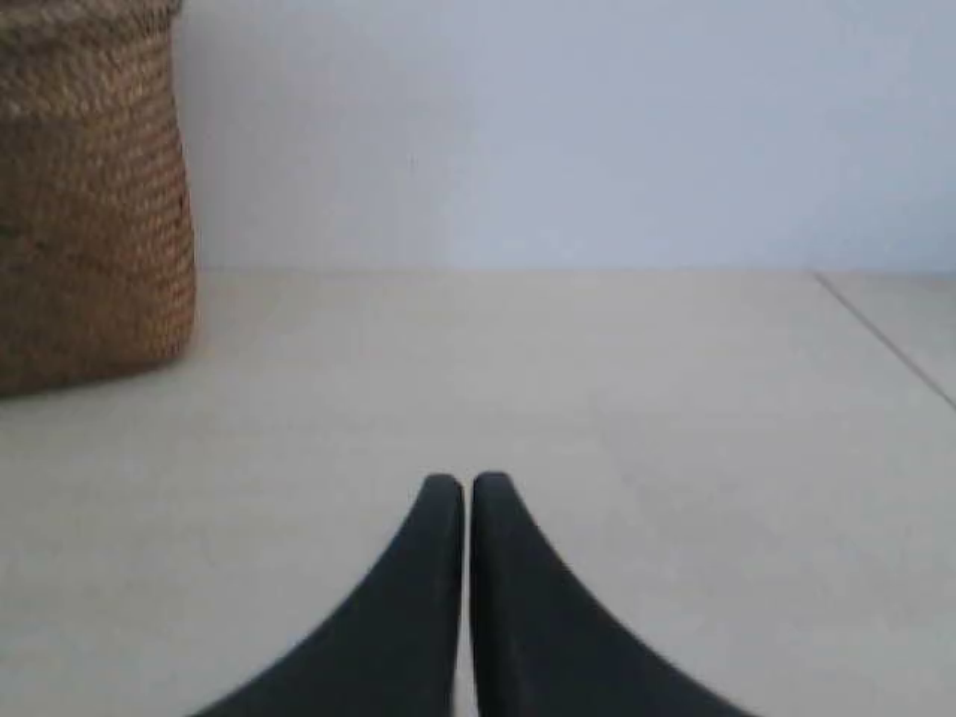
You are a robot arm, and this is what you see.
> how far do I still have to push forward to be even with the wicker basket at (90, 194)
Approx. 35.2 centimeters
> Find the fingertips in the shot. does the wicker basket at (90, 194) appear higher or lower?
Higher
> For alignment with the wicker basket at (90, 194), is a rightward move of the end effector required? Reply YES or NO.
NO
